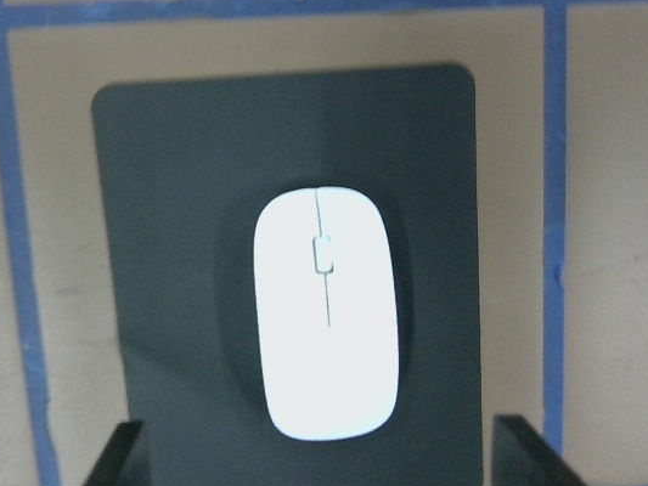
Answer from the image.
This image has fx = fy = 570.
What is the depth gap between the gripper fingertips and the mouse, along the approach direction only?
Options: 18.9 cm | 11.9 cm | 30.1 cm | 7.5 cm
7.5 cm

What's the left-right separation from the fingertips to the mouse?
right 0.9 cm

